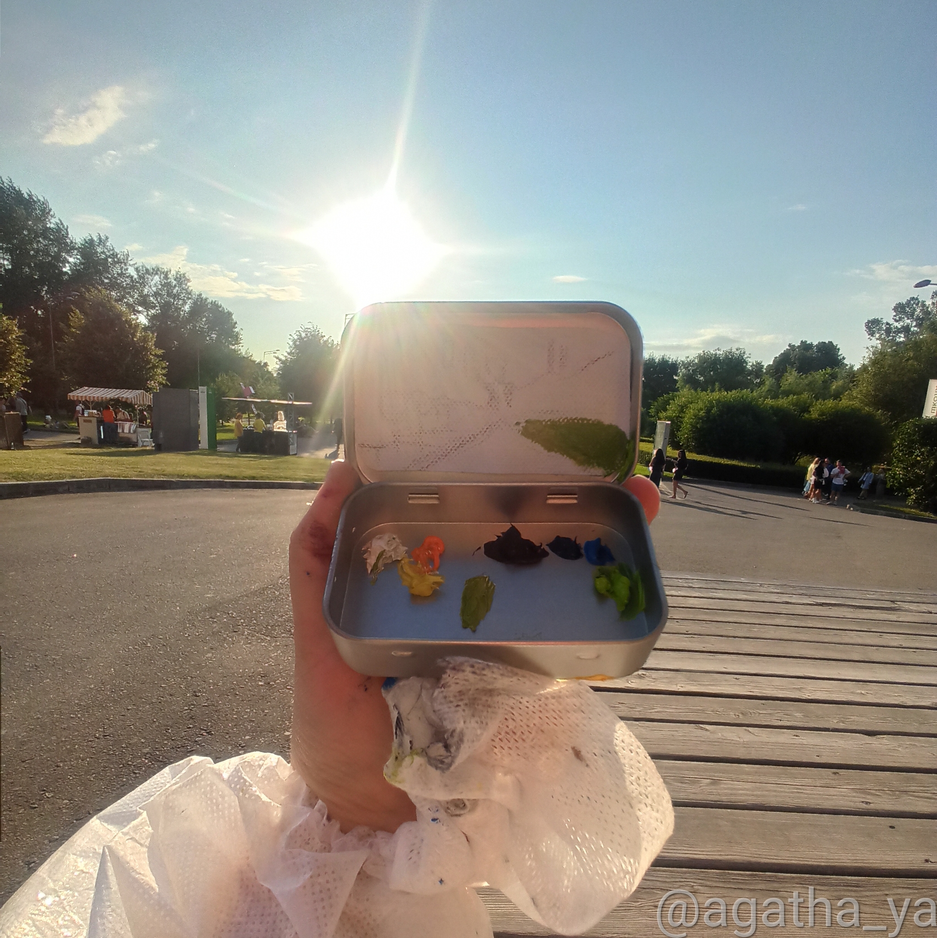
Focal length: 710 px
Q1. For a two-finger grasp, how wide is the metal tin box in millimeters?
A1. About 89 mm.

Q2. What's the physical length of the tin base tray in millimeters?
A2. About 93 mm.

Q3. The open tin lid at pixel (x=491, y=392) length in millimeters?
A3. About 93 mm.

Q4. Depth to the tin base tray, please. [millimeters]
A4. About 202 mm.

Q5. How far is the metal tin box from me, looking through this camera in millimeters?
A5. About 230 mm.

